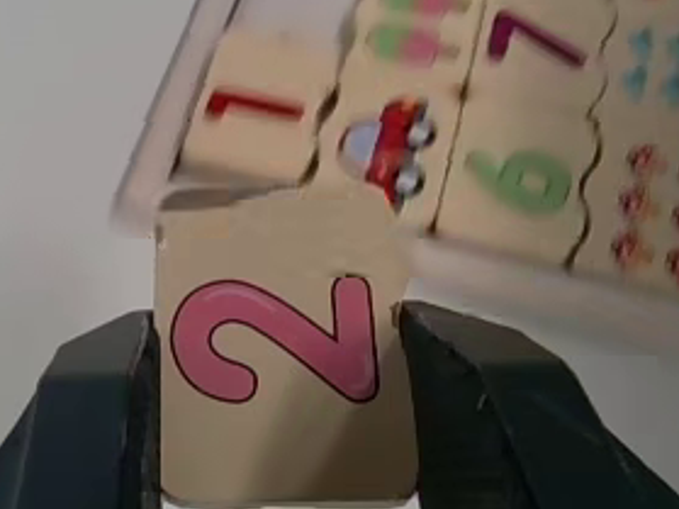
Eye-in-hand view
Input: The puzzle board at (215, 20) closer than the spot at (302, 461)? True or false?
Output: false
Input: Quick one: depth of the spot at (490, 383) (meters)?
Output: Somewhere near 0.079 m.
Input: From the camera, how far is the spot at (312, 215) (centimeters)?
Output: 10.3 cm, roughly.
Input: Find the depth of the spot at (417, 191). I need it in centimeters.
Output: Somewhere near 20.2 cm.
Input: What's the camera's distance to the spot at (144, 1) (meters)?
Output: Depth: 0.229 m.
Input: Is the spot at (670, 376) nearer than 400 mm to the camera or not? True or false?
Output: true
